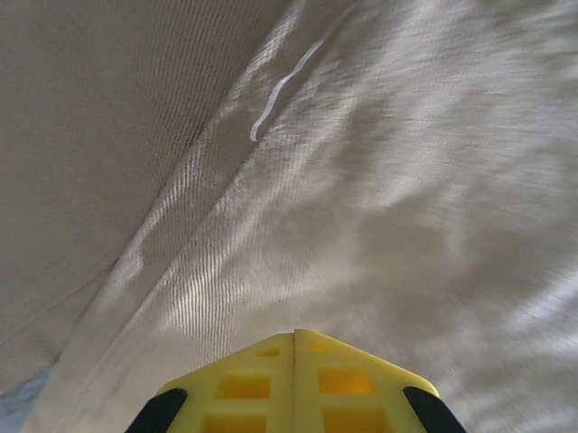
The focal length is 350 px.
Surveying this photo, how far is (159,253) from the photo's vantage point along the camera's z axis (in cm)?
13.6

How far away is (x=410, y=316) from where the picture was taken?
133 mm

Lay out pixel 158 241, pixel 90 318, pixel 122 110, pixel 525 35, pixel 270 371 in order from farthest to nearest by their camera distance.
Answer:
pixel 90 318 > pixel 158 241 > pixel 122 110 > pixel 525 35 > pixel 270 371

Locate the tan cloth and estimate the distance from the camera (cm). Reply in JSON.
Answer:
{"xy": [361, 179], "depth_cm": 11.3}

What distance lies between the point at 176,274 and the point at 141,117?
0.06 m

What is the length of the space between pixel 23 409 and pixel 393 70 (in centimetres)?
24.9

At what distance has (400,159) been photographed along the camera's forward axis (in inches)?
4.27

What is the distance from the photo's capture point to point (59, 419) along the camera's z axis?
7.60 inches

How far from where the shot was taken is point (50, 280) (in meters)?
0.15

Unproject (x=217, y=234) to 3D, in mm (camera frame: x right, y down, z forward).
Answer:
(-27, 7, 129)

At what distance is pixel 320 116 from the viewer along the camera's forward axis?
0.348 ft

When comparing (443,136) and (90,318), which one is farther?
(90,318)

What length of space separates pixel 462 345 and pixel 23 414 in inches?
9.13

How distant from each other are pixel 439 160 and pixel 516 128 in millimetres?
22

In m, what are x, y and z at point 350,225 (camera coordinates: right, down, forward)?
(0.021, 0.003, 0.120)

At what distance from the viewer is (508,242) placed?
115 millimetres

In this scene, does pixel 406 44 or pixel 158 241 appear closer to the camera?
pixel 406 44

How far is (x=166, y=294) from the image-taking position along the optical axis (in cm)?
14.4
